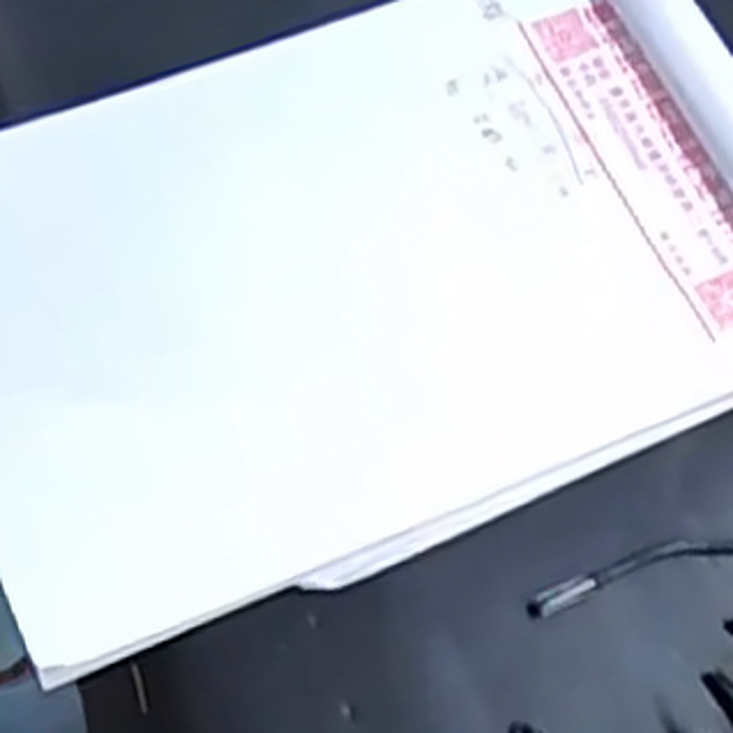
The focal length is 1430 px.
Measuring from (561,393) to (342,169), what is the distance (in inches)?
3.04

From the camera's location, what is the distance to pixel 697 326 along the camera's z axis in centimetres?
35.0

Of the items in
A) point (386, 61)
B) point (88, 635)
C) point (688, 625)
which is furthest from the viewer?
point (386, 61)

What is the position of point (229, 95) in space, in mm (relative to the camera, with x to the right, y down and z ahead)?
(-34, -68, 360)

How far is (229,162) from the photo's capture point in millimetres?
356

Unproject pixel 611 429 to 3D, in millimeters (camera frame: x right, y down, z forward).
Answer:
(57, 15, 337)

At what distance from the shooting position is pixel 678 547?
0.34 metres

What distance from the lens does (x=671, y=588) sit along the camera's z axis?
0.33 meters

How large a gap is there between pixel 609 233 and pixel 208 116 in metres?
0.10

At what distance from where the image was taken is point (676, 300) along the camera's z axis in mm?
352

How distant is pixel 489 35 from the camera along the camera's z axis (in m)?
0.38

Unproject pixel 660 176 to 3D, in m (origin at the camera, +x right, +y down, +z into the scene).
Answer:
(0.073, -0.048, 0.366)

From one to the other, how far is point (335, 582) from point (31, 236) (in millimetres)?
111

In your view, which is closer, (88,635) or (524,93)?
(88,635)

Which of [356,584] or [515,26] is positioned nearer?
[356,584]

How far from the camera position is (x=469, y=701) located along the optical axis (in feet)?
1.03

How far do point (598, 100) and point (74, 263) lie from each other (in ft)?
0.46

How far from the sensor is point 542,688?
31.7 cm

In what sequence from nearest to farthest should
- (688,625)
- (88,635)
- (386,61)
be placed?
(88,635) → (688,625) → (386,61)

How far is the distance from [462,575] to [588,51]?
144mm

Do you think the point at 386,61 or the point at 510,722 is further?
the point at 386,61

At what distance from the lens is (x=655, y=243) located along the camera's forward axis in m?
0.36

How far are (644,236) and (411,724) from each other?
133mm
